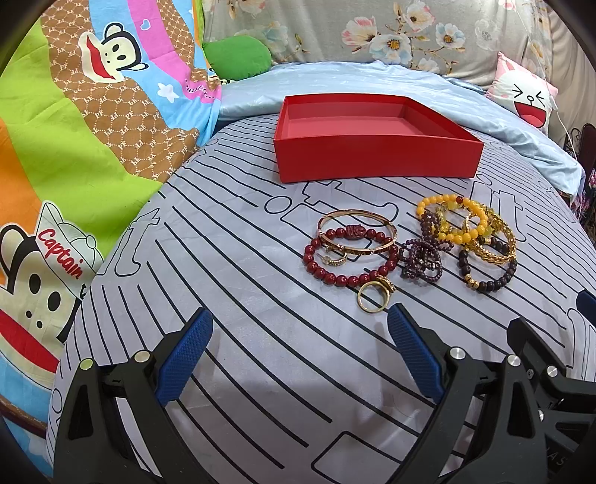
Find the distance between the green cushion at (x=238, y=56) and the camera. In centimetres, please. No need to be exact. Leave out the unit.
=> 73
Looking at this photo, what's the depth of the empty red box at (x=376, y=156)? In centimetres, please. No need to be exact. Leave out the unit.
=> 21
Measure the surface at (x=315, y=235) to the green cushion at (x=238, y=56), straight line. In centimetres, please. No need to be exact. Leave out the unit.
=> 102
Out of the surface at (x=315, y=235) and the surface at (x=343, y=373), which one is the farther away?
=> surface at (x=315, y=235)
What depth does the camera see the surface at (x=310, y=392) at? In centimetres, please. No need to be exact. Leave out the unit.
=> 10
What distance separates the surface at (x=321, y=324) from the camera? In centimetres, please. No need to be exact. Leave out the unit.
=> 13
